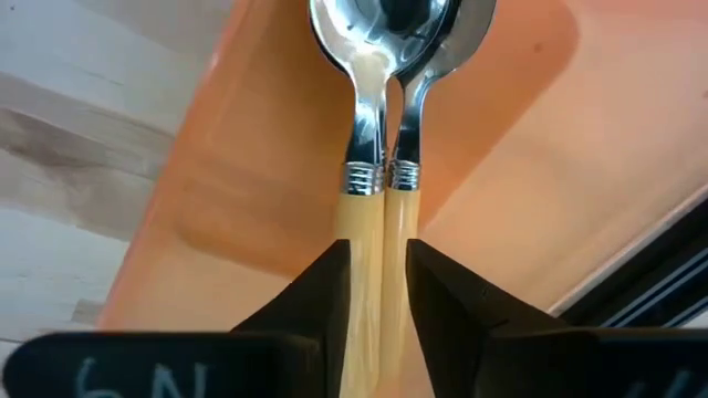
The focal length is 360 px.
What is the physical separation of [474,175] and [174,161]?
0.427ft

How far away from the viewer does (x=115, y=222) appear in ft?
0.502

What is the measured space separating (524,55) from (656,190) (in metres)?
0.122

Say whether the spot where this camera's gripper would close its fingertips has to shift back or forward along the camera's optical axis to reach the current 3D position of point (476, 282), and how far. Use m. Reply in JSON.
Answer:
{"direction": "back", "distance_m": 0.031}

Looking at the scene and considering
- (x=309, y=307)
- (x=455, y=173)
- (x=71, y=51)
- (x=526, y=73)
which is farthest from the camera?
(x=455, y=173)

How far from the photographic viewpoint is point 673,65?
0.152 meters

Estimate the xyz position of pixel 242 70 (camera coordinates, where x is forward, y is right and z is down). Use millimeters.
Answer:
(127, -39, -44)

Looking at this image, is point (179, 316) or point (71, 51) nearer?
point (71, 51)

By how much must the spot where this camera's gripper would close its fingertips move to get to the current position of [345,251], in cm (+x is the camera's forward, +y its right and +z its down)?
(-1.3, -1.2, -0.4)

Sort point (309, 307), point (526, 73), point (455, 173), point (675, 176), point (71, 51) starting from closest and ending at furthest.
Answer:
point (309, 307) → point (71, 51) → point (526, 73) → point (455, 173) → point (675, 176)

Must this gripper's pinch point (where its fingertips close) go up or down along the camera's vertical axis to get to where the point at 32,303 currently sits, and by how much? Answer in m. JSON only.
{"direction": "down", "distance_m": 0.033}

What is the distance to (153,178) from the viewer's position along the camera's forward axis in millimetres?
144

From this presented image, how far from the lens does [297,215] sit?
0.165 m

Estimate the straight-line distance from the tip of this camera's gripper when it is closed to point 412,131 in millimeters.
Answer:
40

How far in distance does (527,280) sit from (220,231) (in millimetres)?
179

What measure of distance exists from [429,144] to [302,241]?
0.075 metres

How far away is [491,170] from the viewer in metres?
0.169

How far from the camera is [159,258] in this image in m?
0.167

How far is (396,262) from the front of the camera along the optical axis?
11.9 cm

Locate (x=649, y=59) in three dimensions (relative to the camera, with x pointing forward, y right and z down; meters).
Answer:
(0.149, 0.124, -0.057)

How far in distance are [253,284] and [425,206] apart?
3.77 inches

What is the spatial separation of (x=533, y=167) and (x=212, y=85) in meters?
0.145

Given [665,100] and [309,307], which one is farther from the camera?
[665,100]

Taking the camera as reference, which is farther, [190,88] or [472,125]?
[472,125]

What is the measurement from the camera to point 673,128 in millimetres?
171

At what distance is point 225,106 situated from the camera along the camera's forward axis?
133 millimetres

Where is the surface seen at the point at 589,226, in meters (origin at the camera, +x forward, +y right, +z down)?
(0.200, 0.132, 0.017)
